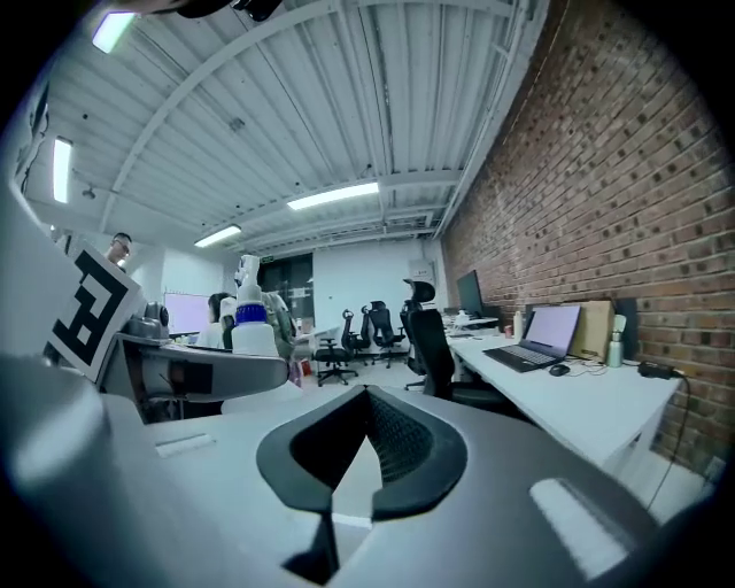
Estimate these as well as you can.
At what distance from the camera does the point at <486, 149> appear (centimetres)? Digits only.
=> 113
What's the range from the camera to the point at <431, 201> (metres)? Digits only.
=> 2.35
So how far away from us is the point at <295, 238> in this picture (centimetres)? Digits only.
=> 291
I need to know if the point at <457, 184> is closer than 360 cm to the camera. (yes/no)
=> Yes
